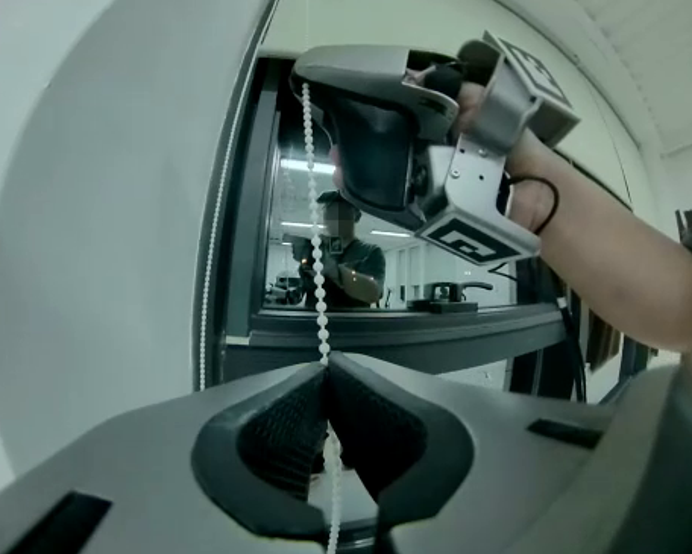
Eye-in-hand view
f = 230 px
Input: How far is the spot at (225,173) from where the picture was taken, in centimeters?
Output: 26.0
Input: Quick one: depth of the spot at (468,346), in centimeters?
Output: 41.0
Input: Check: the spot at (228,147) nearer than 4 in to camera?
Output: No
